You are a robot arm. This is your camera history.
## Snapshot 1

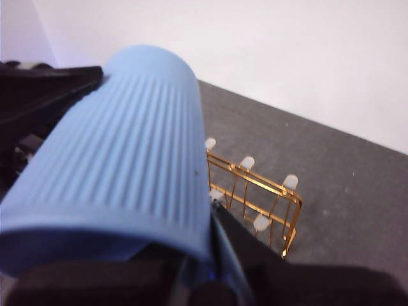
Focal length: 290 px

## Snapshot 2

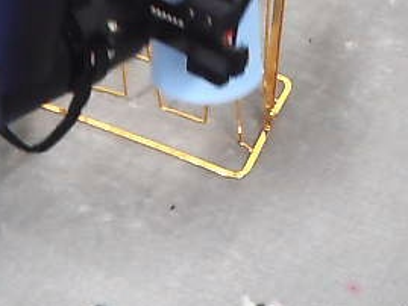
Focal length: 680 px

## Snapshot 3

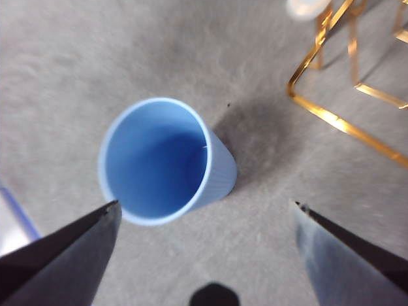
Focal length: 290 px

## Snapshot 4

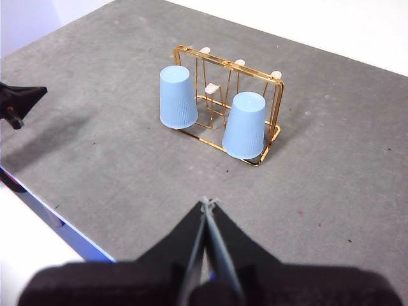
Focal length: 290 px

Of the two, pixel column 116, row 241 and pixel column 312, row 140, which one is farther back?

pixel column 312, row 140

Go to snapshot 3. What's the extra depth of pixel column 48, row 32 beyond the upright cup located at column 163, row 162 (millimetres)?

142 mm

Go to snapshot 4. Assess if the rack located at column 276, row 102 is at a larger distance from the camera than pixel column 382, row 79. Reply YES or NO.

NO

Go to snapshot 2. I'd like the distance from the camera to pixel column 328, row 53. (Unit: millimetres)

666 mm

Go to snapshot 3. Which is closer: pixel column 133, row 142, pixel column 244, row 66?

pixel column 133, row 142

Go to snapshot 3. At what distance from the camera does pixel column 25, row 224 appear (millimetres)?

369 mm

